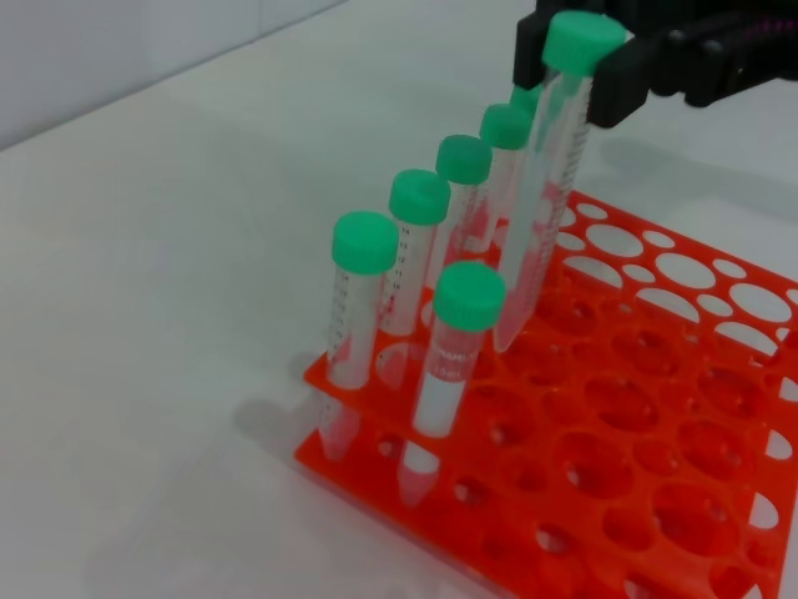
Do you know how wide the green cap at (469,293) is (centimeters)? A rough figure will do. Answer in a sentence. The physical width of the green cap at (469,293) comes out to 2 cm.
